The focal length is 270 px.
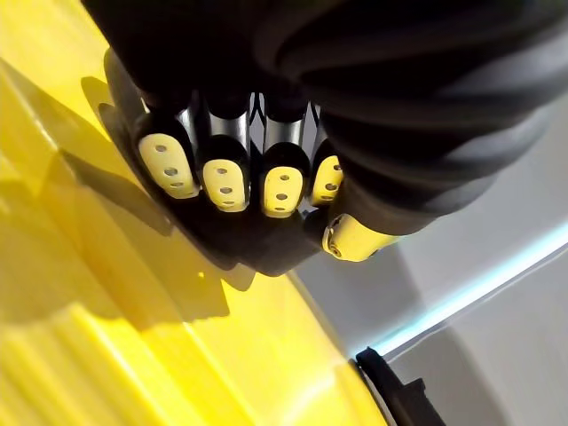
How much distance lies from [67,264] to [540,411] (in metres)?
1.304

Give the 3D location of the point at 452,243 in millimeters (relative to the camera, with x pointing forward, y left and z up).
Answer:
(827, -491, -65)

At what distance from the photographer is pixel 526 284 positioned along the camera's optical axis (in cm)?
83.5

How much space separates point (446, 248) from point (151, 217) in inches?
35.31

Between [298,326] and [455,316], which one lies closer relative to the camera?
[298,326]

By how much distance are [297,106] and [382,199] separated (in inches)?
1.82

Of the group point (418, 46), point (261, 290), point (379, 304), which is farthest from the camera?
point (379, 304)

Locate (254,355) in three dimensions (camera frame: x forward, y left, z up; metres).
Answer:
(0.112, 0.015, -0.055)

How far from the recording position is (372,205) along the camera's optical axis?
3.36 inches

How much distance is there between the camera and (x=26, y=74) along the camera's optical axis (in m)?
0.092

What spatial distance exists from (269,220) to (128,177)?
2.55 inches

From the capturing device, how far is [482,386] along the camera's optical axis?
0.844 m

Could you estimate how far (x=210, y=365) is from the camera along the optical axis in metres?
0.080

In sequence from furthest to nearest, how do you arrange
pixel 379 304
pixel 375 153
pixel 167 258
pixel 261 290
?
pixel 379 304, pixel 261 290, pixel 167 258, pixel 375 153

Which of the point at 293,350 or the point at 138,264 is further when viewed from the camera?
the point at 293,350

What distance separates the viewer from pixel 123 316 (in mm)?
69

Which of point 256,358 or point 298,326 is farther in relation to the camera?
point 298,326

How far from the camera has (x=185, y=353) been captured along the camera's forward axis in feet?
0.250

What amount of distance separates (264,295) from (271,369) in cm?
5.7

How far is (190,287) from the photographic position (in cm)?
9.4

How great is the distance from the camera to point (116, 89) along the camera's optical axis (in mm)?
110

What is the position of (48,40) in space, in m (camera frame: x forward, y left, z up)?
(0.115, 0.105, 0.079)

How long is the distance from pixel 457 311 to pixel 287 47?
3.234 ft
